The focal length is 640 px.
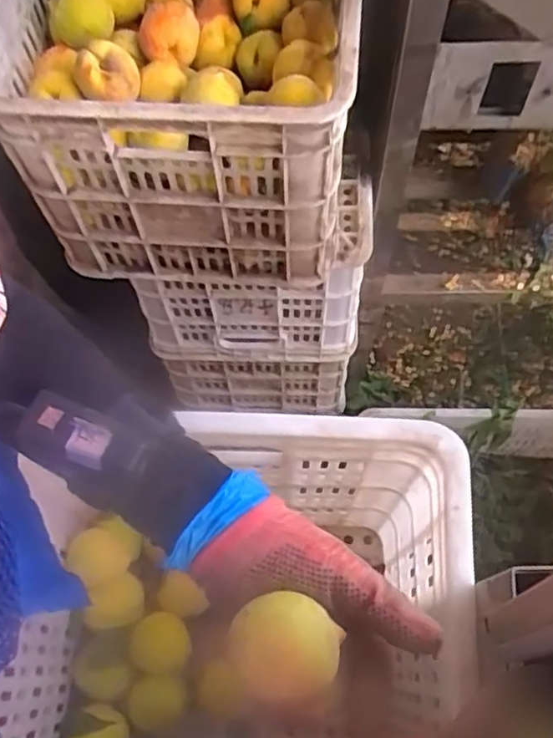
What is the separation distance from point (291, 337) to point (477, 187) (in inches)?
16.83

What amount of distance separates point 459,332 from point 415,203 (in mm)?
484

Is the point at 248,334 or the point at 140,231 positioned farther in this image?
the point at 248,334

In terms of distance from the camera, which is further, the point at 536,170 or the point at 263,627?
the point at 536,170

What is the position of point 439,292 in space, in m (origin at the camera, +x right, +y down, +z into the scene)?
(0.286, -0.126, 1.145)

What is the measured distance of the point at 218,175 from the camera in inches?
26.39

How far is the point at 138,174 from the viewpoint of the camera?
2.239 feet

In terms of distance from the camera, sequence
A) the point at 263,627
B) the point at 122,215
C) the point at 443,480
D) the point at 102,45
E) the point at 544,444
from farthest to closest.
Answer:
the point at 544,444 > the point at 122,215 > the point at 102,45 > the point at 443,480 > the point at 263,627

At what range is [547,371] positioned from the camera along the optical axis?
150.5cm

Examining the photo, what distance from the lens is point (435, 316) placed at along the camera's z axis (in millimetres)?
1612

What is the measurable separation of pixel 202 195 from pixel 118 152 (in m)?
0.094

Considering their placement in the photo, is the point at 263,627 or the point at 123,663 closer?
the point at 263,627

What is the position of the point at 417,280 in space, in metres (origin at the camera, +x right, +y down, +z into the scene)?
(0.239, -0.142, 1.115)

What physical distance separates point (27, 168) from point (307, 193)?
0.287 metres

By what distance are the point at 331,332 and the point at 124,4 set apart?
0.500 metres

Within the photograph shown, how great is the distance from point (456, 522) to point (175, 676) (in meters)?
0.330

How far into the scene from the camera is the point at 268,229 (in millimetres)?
745

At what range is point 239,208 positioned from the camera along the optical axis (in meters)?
0.715

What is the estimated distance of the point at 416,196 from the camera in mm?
1212

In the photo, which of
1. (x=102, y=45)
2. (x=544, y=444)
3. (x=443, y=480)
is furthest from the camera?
(x=544, y=444)

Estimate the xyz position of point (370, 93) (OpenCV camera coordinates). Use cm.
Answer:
(12.3, -35.1, 89.5)

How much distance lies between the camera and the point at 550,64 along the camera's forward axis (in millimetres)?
782

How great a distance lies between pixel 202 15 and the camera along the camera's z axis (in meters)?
0.746
